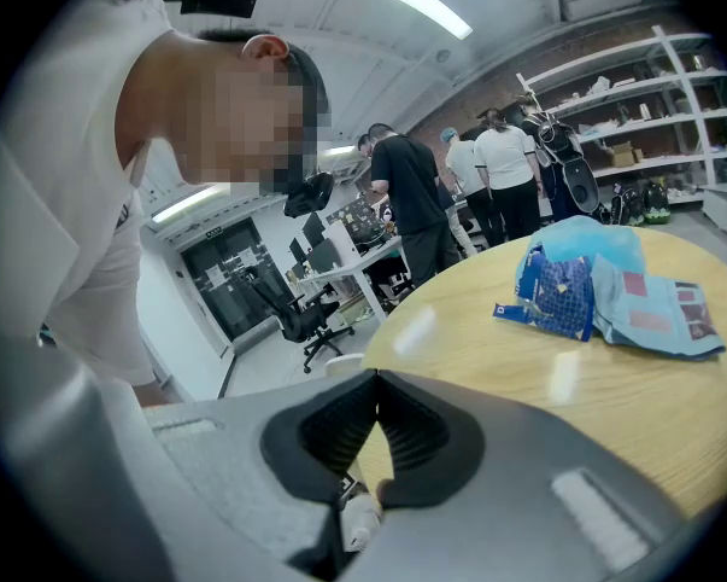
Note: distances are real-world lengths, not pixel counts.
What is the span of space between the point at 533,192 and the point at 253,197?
471.2 cm

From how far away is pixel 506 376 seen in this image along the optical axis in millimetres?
142

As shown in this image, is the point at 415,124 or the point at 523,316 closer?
the point at 523,316

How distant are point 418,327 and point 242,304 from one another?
15.465 feet

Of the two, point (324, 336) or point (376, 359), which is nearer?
point (376, 359)

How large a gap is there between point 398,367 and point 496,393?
13.2 centimetres

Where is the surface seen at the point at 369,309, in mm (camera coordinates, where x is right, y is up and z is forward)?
(75, -237, 2293)

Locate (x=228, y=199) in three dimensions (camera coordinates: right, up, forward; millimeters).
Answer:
(-2628, 1708, 2858)

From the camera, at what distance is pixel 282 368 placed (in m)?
2.070

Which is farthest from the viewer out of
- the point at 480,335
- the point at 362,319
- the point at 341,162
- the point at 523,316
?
the point at 341,162

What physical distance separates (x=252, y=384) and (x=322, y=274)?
170.8 centimetres

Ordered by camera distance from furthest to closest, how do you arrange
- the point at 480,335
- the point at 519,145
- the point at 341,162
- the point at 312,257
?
the point at 341,162 → the point at 312,257 → the point at 519,145 → the point at 480,335

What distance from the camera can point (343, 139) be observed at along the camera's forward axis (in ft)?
9.828

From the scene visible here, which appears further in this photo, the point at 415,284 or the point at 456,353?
the point at 415,284

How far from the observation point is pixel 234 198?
9.584 feet

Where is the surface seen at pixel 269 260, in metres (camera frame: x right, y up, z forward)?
(-2.318, 0.736, 4.207)

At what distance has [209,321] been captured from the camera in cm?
328.3

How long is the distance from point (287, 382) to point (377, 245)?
164.4 cm

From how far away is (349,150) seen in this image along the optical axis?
2.884 m

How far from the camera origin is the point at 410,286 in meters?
2.197

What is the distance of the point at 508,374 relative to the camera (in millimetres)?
142

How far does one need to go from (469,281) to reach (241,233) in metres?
4.946

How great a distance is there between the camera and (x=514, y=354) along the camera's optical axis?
15.5 cm
